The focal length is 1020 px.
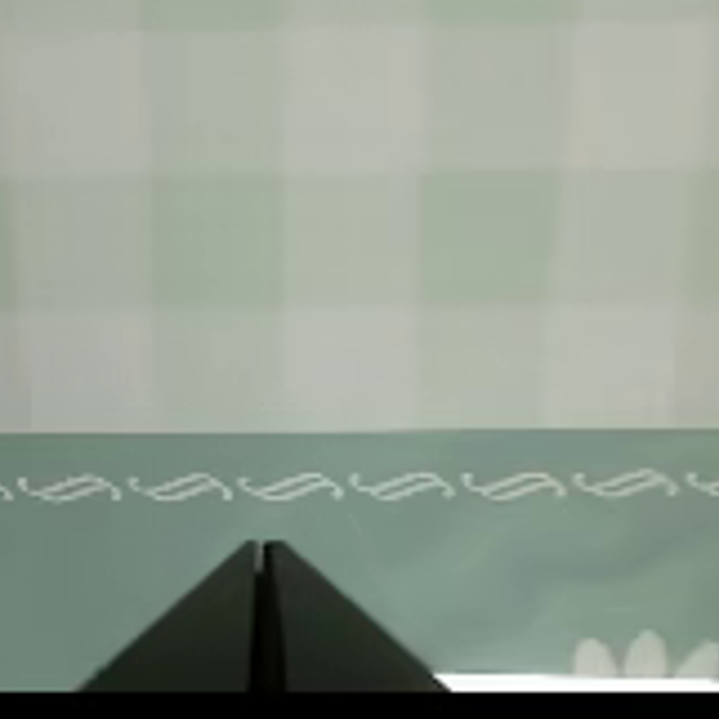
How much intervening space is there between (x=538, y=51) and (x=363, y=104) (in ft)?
0.168

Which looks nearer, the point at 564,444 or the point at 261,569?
the point at 261,569

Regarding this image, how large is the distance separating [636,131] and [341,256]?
92 millimetres

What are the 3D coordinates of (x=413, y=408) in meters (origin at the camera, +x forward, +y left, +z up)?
(0.329, -0.017, -0.016)

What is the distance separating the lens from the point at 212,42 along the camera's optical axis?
0.292 m

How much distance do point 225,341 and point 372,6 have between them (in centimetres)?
10.8

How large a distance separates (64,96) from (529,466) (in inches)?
7.28

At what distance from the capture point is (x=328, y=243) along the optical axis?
312 millimetres

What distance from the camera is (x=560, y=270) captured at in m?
0.320

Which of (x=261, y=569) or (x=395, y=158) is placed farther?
(x=395, y=158)

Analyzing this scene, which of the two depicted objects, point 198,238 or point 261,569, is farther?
point 198,238

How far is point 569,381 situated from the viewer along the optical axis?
331 mm

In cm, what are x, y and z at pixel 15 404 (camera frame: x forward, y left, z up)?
(31.8, 11.0, -1.4)

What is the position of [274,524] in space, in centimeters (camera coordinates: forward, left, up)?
(33.8, 2.8, -5.5)

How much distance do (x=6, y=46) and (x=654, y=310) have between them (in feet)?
0.686

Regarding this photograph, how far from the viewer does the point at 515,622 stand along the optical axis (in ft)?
1.164

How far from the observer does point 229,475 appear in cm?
33.1

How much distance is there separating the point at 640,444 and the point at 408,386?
0.077 meters

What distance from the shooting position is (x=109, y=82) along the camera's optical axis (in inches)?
11.52

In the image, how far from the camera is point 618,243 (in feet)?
1.048

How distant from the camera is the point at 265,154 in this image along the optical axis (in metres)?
0.303
